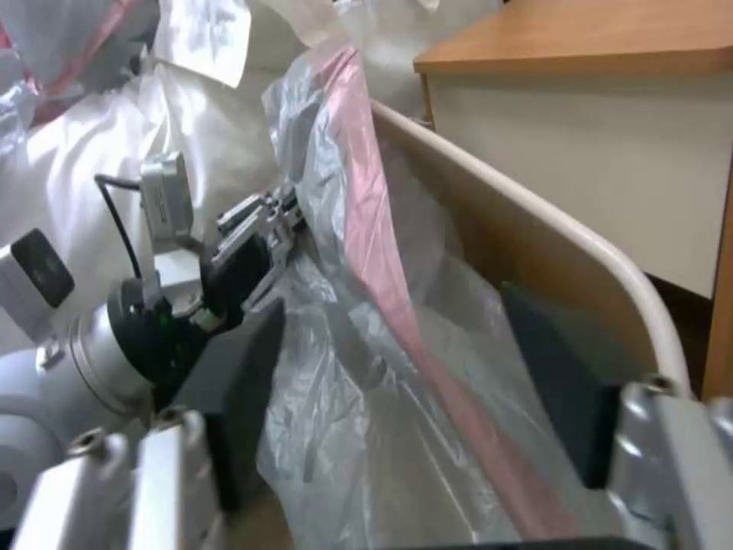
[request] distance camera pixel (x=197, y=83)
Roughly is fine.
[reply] About 18in.
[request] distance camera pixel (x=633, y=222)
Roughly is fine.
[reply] About 14in.
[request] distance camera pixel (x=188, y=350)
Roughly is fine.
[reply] About 11in.
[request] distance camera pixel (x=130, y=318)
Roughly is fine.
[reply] About 10in.
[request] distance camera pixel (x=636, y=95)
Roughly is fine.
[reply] About 12in.
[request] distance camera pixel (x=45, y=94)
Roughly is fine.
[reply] About 18in.
